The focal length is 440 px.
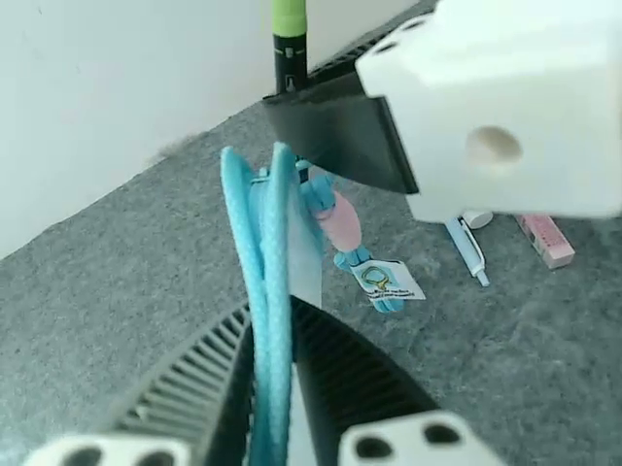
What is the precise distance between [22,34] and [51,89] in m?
0.052

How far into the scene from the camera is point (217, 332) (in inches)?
4.28

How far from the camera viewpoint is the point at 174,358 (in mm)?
99

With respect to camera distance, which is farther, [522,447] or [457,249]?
[457,249]

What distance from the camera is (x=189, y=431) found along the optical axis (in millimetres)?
78

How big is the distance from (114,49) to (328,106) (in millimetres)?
381

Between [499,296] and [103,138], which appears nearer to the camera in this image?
[499,296]

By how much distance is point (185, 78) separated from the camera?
1.512ft

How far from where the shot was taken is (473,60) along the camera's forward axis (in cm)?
7.7

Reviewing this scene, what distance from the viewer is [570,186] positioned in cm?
7.9

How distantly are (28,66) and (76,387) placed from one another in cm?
27.7

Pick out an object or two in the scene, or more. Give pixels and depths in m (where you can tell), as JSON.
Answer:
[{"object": "paper tag", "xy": [384, 280]}, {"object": "pink eraser", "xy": [546, 238], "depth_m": 0.302}]

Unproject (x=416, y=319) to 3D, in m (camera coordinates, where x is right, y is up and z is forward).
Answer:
(0.075, -0.060, 0.307)

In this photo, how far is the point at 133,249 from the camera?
0.426 metres

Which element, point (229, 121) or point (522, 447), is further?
point (229, 121)

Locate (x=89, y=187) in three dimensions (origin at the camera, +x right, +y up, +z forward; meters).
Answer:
(-0.238, 0.050, 0.477)

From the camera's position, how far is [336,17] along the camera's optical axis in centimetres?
50.0
